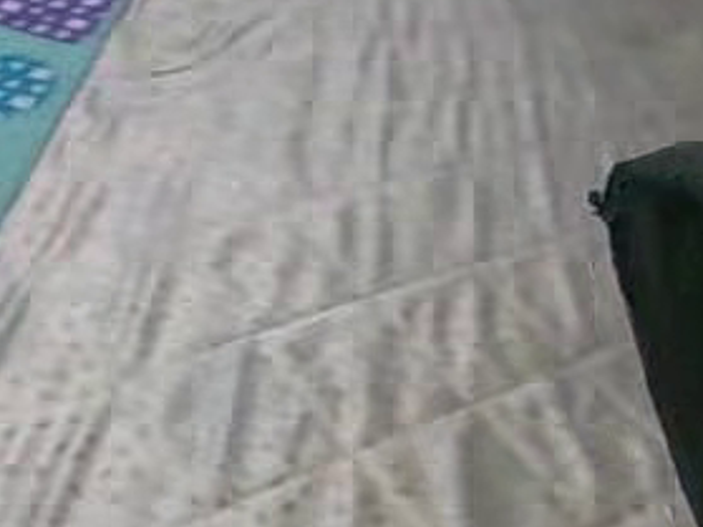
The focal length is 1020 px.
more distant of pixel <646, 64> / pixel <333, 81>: pixel <646, 64>
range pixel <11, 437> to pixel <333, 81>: 47cm
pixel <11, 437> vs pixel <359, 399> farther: pixel <359, 399>
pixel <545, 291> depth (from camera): 76cm
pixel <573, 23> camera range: 113cm
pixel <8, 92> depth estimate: 75cm
